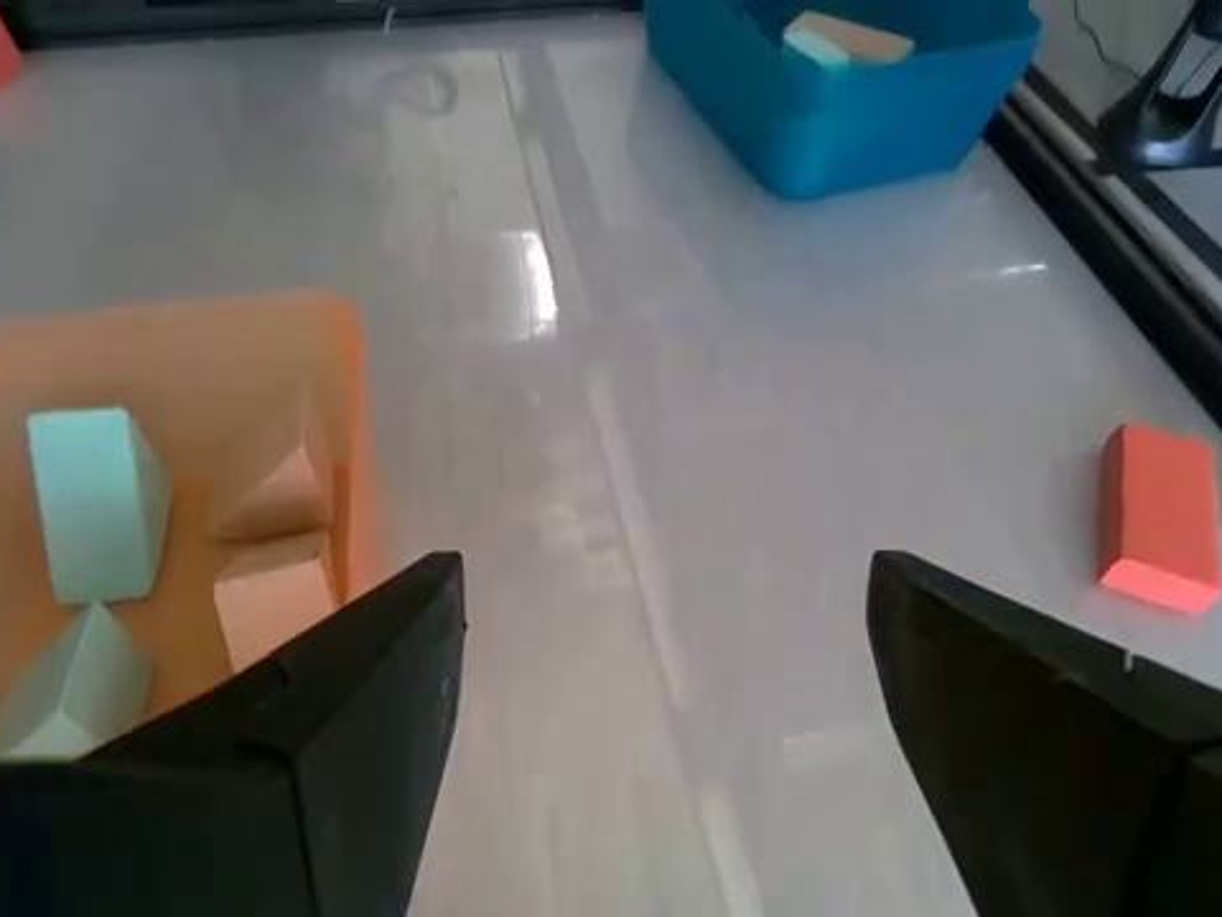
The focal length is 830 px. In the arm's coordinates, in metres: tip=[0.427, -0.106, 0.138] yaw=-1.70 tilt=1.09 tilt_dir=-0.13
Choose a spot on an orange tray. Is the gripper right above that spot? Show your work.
Orange tray: pixel (344, 383)
Spot straight below the gripper: (611, 879)
Error right in the image ≈ -0.079 m
Error up in the image ≈ 0.122 m
Image right, in the arm's axes = (cos(yaw), sin(yaw)) = (cos(-1.70), sin(-1.70)) = (-0.129, -0.992)
Image up, in the arm's axes = (-sin(yaw), cos(yaw)) = (0.992, -0.129)
Move = error right · image right + error up · image up = -0.079 · (-0.129, -0.992) + 0.122 · (0.992, -0.129) = (0.131, 0.063) m
New position = tip + move = (0.427, -0.106) + (0.131, 0.063) = (0.558, -0.043) m
Length of the move = √(0.131² + 0.063²) = 0.145 m
Lined up (within 0.02 m)? 0.145 ≥ 0.02, so no
